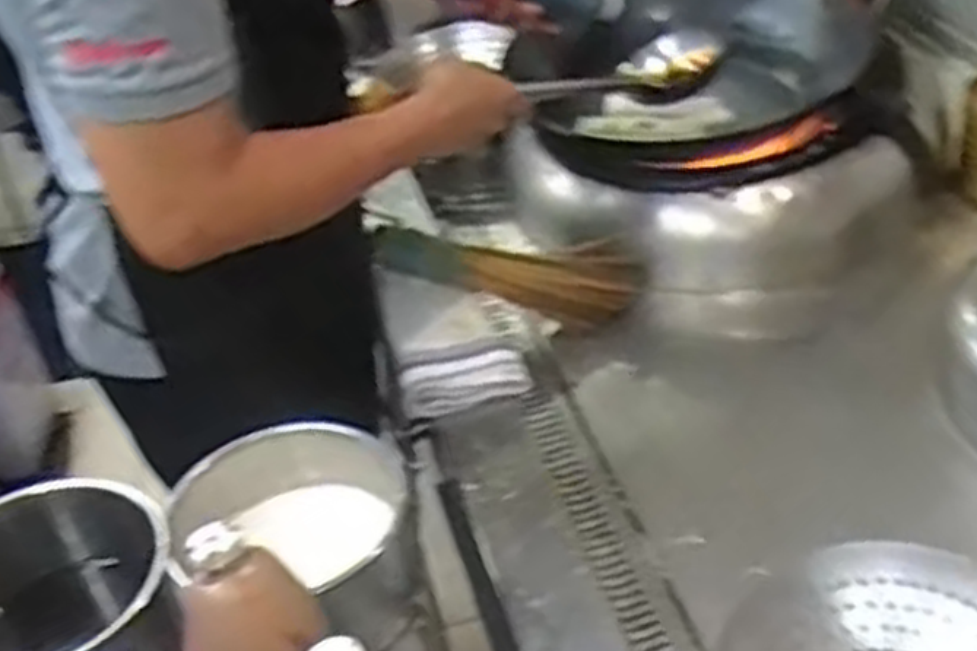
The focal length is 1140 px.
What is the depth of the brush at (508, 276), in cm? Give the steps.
Opposite edges: (372, 258), (642, 281)
True size parallel to the image plane ≈ 29.6 cm
Apparent size = √((642 − 372)² + (281 − 258)²) = 271 px
Distance from the camera = focal length × true size / apparent size = 1140 × 29.6 / 271 = 124.5 cm
